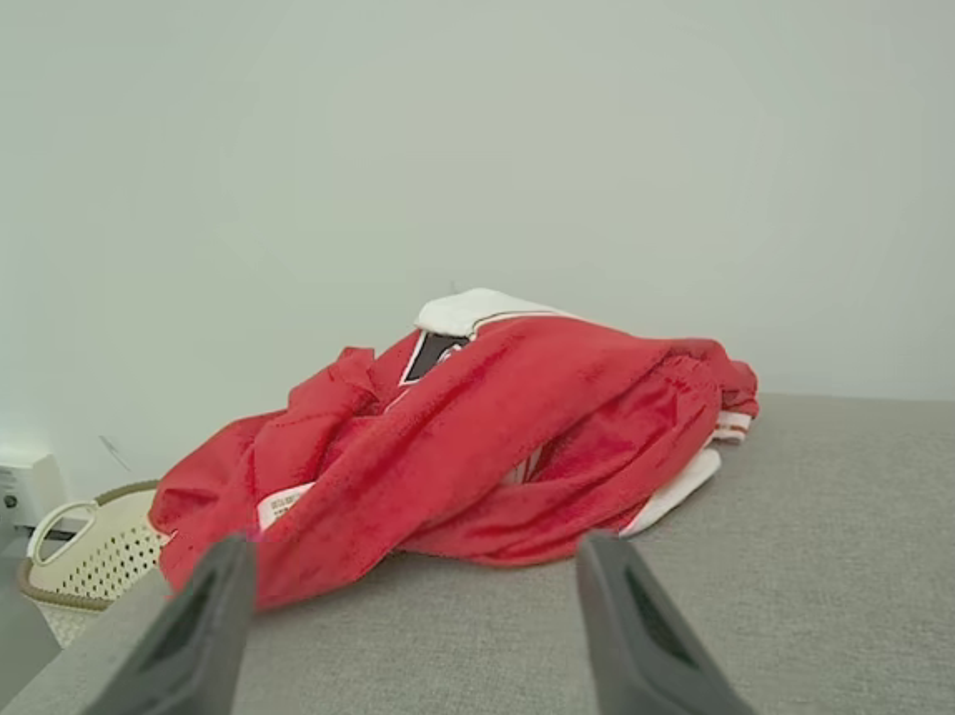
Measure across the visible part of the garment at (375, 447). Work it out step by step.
Physical size ≈ 32.3 cm
Edge pixels: (161, 483), (755, 385)
Apparent size = √((755 - 161)² + (483 - 385)²) = 602 px
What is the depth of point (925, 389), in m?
0.620
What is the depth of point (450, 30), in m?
0.633
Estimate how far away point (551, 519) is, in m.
0.354
